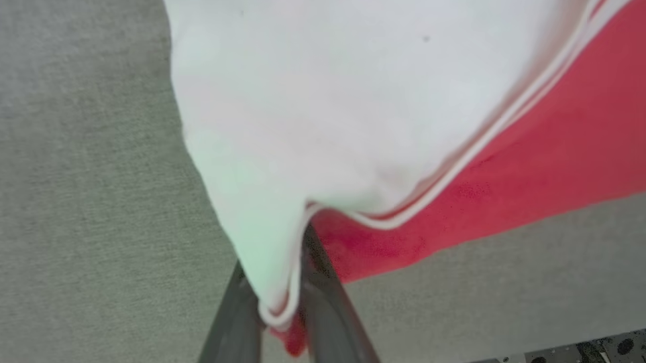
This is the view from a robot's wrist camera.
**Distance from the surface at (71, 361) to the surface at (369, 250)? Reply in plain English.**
Best guess: 0.146 metres.

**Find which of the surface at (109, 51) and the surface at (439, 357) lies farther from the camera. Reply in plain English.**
I'd go with the surface at (439, 357).

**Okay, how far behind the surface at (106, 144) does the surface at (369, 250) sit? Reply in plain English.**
Just about 0.022 metres.

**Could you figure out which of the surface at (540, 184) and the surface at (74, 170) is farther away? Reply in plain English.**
The surface at (540, 184) is further away.

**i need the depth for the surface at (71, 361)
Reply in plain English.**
Somewhere near 0.139 metres.

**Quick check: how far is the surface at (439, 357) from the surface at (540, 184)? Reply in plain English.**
The distance is about 0.090 metres.

